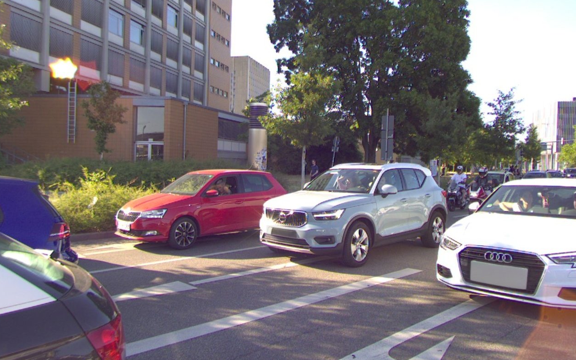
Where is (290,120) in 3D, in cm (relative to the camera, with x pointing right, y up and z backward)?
(8, 191, -1525)

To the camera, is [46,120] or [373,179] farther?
[46,120]

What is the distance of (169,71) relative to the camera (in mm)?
49435

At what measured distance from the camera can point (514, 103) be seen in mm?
32912

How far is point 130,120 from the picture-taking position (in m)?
27.2

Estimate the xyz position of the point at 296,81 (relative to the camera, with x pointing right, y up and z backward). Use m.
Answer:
(0.28, 3.11, -14.90)

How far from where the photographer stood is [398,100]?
32488mm

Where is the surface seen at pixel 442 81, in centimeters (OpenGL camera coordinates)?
(1163, 715, -3484)

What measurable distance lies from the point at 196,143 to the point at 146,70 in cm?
1891

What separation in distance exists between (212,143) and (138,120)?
18.8 feet

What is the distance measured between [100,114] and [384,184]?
56.3 feet

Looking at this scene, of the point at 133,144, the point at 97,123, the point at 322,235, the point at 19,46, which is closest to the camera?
the point at 322,235

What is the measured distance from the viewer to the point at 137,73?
43684mm

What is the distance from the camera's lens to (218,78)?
62.1 meters

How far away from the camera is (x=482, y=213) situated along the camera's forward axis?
5.93 metres

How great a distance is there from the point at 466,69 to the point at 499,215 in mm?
31101

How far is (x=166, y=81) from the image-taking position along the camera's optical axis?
4896 centimetres

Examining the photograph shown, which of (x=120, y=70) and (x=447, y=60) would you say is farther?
(x=120, y=70)

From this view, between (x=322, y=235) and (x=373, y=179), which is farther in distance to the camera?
(x=373, y=179)

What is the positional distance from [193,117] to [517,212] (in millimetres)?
25604

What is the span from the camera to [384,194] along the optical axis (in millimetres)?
7819

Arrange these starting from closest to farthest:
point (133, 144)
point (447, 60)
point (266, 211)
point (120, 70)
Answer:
1. point (266, 211)
2. point (133, 144)
3. point (447, 60)
4. point (120, 70)

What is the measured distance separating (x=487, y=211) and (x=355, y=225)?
1.91 m
